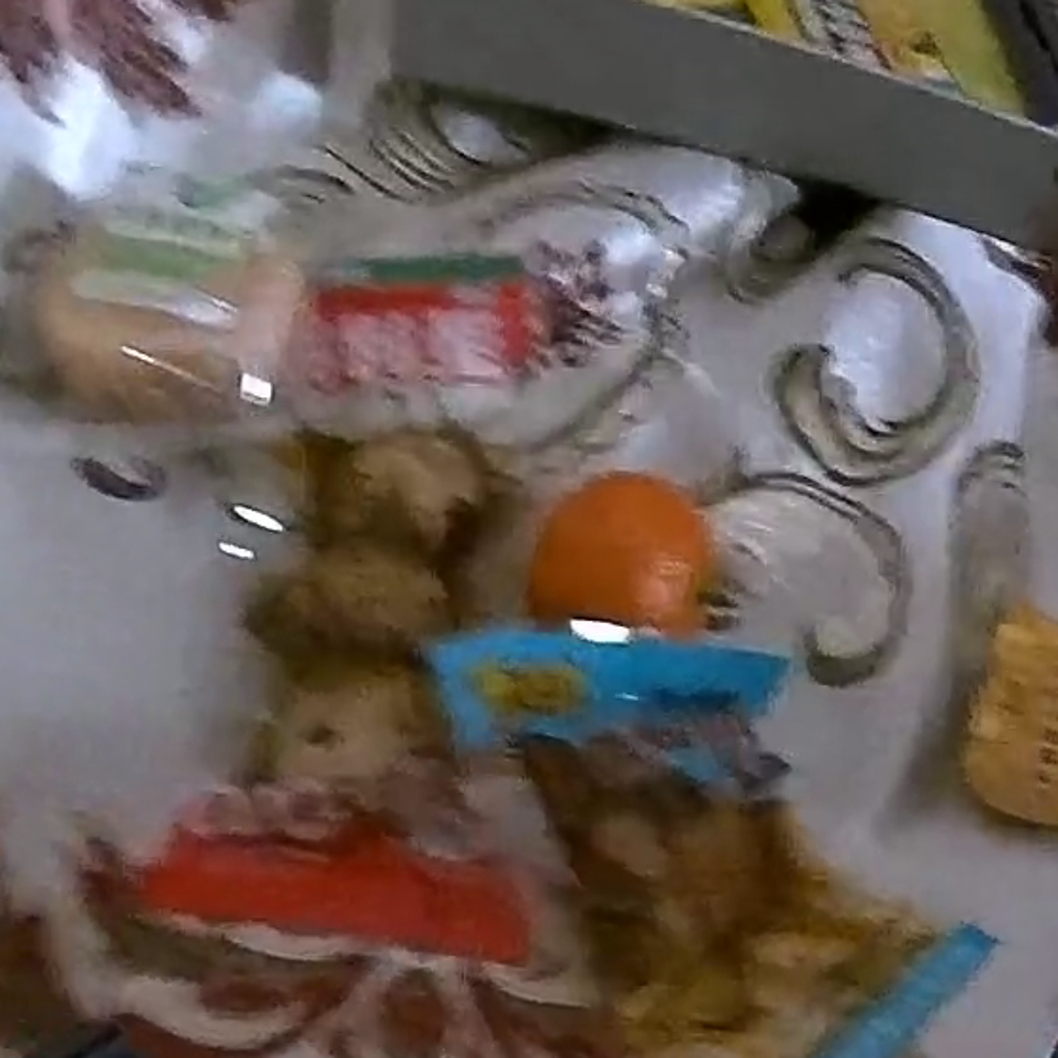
(1) Find an orange ball-shaped snack and give the pixel. If something is missing from the image, reply "unknown".
Solution: (x=619, y=553)
(2) Estimate the camera's range to the red-ended packet near (x=332, y=881). Use centimetres. If something is missing from the image, reply "unknown".
Solution: approximately 20.9cm
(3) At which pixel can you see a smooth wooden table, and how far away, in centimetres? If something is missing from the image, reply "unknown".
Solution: unknown
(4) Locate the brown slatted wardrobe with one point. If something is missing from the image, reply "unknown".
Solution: unknown
